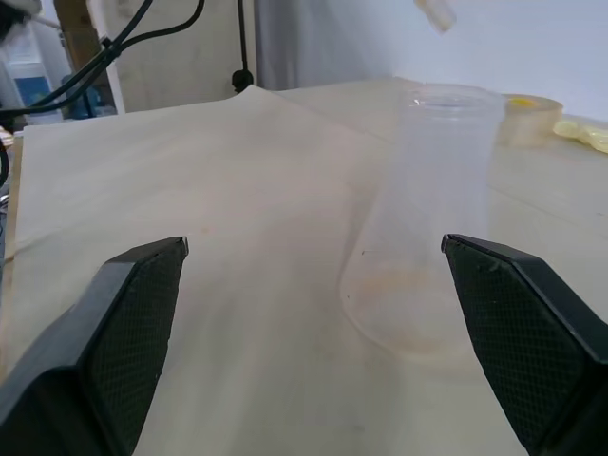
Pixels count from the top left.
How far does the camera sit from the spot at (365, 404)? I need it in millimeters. Roughly 178 mm.
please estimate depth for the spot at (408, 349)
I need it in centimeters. Depth: 20.7 cm.
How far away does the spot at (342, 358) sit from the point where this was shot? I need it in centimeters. About 20.4 cm from the camera.
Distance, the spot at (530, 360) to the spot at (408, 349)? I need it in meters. Roughly 0.148 m in a straight line.
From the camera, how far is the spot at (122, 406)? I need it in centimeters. Estimated at 6.3 cm.
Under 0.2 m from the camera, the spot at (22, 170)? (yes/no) no
